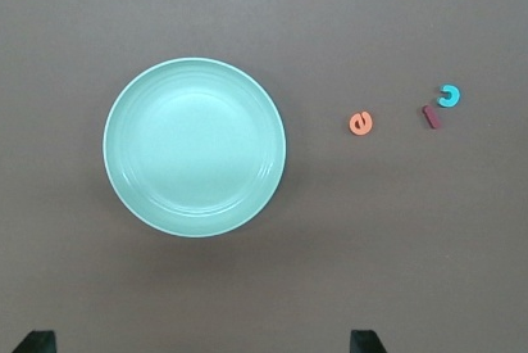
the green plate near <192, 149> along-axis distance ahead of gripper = 39.7 centimetres
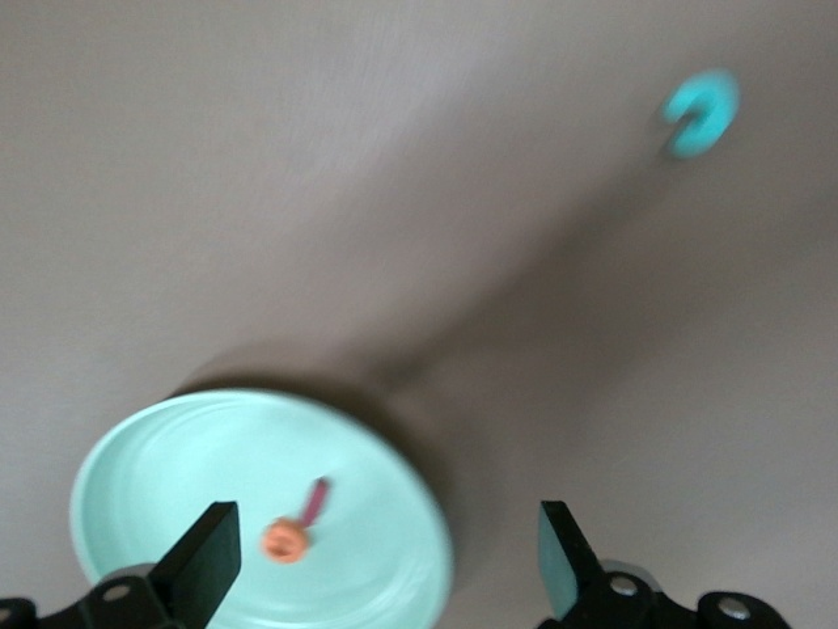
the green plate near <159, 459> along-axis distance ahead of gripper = 10.1 centimetres
